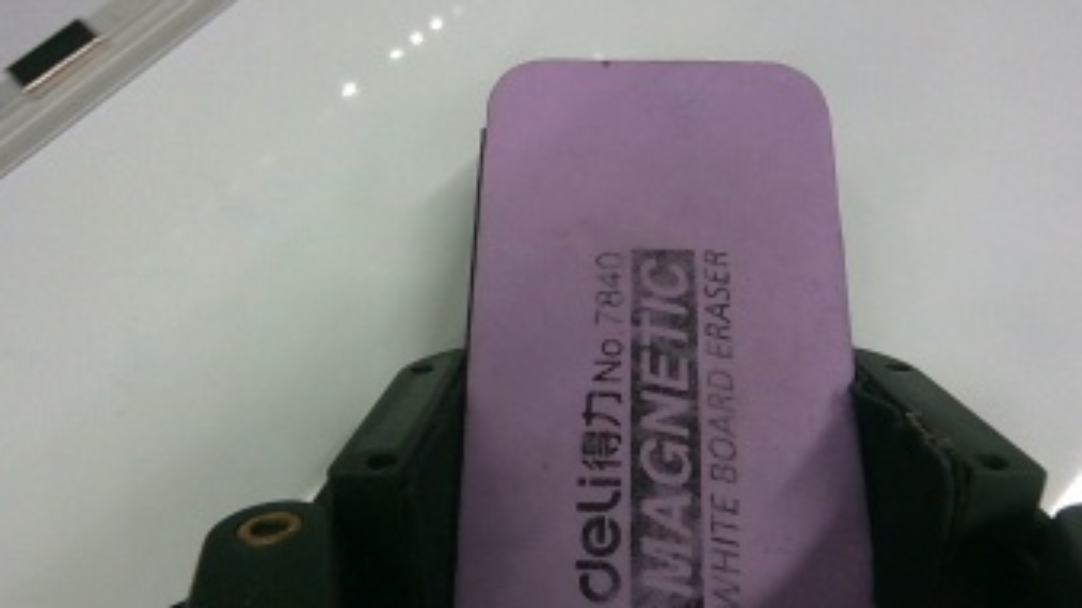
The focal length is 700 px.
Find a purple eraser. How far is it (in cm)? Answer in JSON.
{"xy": [664, 584], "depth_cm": 7.7}
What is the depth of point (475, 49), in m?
0.143
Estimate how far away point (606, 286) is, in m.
0.087
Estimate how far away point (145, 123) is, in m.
0.141
